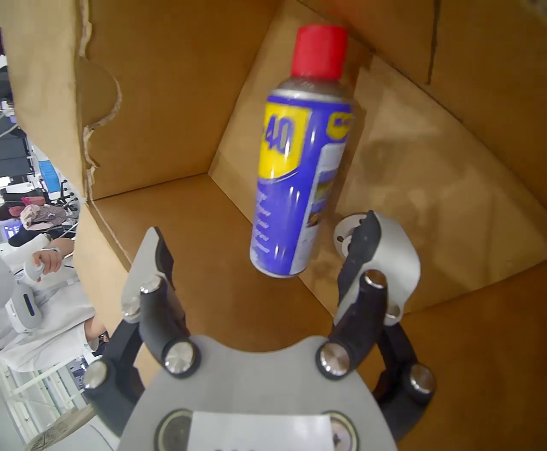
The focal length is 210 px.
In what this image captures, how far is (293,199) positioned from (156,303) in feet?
0.346

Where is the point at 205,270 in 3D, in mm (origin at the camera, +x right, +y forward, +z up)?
(-66, 211, -55)

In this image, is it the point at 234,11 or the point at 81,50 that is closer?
the point at 81,50

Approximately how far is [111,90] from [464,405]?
297 millimetres

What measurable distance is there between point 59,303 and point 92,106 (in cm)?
95.1

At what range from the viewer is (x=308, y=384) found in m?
0.052

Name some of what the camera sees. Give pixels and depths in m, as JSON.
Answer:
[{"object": "can", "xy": [299, 170], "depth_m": 0.138}]

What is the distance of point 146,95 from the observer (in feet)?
0.508

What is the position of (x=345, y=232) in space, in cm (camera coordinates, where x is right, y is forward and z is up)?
(7.7, 20.3, -1.5)

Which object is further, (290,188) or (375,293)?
(290,188)

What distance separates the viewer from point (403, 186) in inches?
6.32

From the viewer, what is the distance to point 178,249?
0.692 feet

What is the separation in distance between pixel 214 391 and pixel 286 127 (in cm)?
13.2

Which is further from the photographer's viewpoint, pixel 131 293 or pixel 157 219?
pixel 157 219

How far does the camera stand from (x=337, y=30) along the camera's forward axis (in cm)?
11.2

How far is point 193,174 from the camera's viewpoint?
27.7cm

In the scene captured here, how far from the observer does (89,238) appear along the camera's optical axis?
20.6 centimetres

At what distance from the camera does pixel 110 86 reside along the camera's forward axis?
0.134 meters
